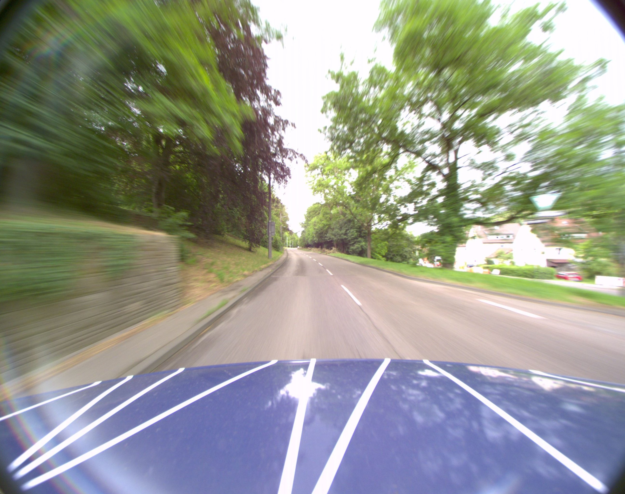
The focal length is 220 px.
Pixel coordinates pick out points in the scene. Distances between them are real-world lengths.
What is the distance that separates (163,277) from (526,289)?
10.7 meters

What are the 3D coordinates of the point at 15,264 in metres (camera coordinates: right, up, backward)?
(-3.42, -0.17, -2.52)

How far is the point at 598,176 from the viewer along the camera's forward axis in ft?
34.5

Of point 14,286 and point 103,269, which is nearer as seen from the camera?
point 14,286

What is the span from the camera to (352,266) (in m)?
17.9

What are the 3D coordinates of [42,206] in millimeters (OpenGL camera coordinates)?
(-5674, 890, -4597)

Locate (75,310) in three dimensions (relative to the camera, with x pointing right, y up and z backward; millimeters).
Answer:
(-3432, -881, -3157)

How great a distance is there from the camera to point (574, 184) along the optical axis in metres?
9.12

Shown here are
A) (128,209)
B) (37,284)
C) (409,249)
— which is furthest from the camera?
(409,249)

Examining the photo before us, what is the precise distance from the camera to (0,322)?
2.33 metres

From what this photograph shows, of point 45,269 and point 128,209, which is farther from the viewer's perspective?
point 128,209

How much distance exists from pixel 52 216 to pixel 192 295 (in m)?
3.43

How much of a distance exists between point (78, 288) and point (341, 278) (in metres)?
9.44

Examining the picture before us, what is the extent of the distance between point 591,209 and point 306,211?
39935 mm

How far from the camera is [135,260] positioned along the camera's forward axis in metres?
4.31

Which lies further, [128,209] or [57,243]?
[128,209]

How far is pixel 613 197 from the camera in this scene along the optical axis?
320 inches

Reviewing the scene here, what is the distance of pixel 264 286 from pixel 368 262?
1070cm

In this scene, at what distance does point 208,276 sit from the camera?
29.6 ft

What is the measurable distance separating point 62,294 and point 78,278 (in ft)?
1.38

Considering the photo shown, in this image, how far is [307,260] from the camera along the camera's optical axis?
25.0 metres

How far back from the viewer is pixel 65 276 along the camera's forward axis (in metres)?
2.94

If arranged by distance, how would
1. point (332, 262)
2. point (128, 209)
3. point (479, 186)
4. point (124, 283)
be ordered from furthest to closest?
point (332, 262), point (479, 186), point (128, 209), point (124, 283)
